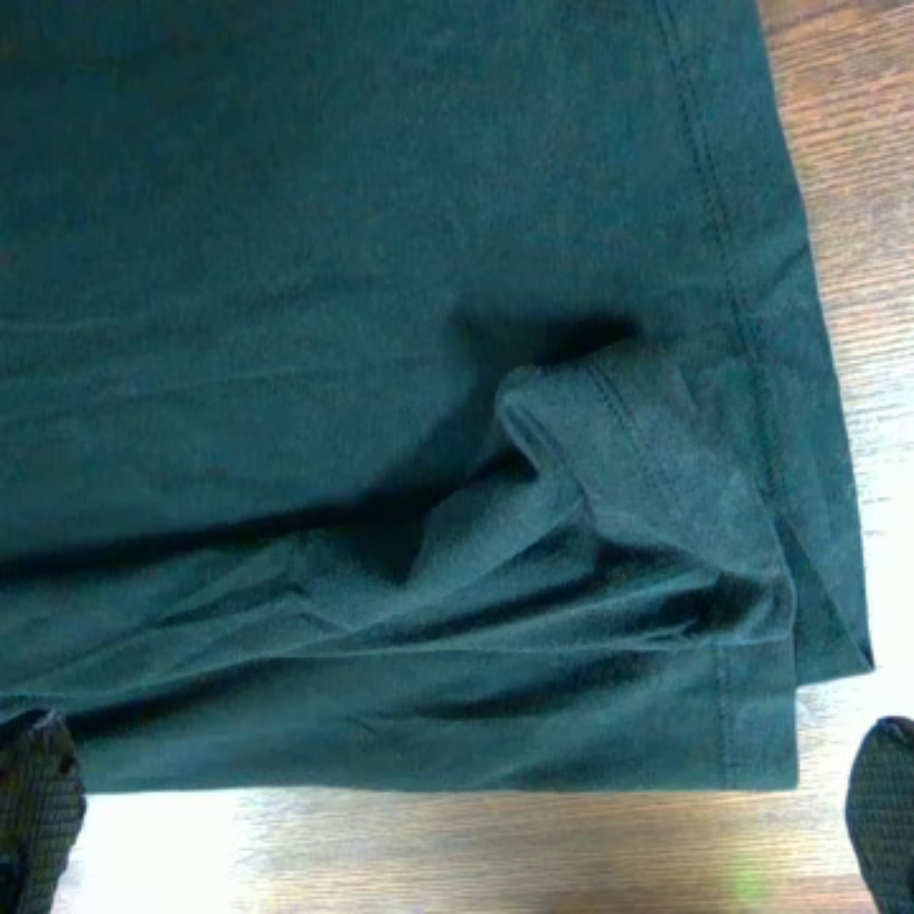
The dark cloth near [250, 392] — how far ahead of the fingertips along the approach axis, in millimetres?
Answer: 191
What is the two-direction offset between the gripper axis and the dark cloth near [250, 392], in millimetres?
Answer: left 74, down 26
